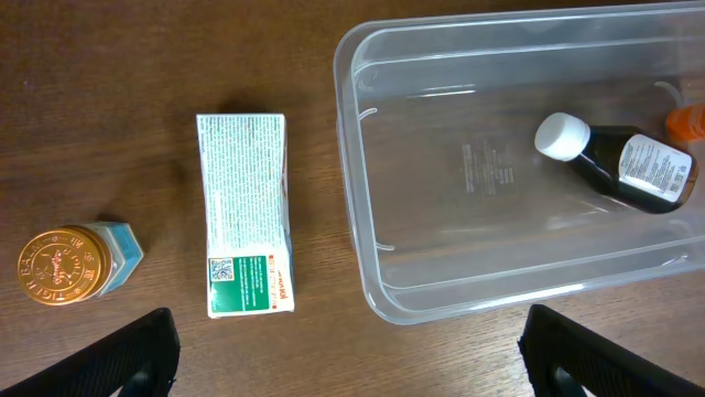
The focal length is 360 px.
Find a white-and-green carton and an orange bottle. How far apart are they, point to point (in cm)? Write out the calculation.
White-and-green carton: pixel (245, 215), depth ≈ 20.9 cm
Orange bottle: pixel (687, 119), depth ≈ 27.6 cm
Difference across the image ≈ 33.2 cm
Depth difference = 27.6 − 20.9 = 6.7 cm
Total distance = √(difference across the image² + depth difference²) = √(33.2² + 6.7²) = 33.9 cm
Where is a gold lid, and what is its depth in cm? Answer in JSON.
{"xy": [61, 263], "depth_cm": 17.5}
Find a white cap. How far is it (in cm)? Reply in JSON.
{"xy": [563, 137], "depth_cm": 24.3}
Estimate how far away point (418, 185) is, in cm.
25.9
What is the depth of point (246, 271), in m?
0.21
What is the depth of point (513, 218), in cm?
27.1
